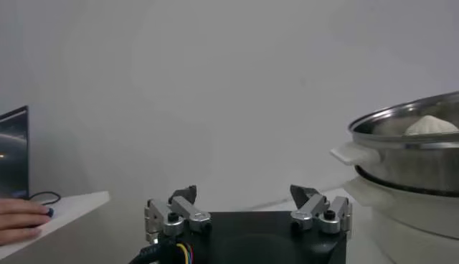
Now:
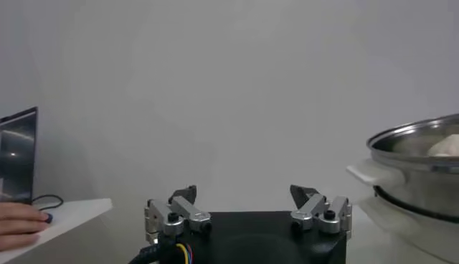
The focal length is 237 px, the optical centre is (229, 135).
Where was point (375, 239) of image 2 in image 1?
[360, 217]
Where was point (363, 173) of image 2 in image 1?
[344, 154]
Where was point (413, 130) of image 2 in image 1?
[391, 114]
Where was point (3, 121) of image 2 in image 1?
out of view
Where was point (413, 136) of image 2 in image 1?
[391, 119]
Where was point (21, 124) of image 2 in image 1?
[9, 125]
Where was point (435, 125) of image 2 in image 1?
[411, 108]
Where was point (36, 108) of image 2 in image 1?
[26, 107]
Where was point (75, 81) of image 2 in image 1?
[64, 78]
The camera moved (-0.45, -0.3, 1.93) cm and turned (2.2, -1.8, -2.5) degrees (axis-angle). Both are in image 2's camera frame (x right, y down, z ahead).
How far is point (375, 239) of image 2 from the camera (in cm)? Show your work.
Match in image 1: (360, 217)
Lens distortion: small
With the camera's turn undone = (360, 217) rotated by (-2.2, 1.8, 2.5) degrees = (368, 235)
Shift in x = 368 - 375 = -7 px, too small to triangulate
Depth ~ 46.5 cm
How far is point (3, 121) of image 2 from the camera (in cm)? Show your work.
Match in image 1: out of view, so can't triangulate
Depth ~ 64.3 cm
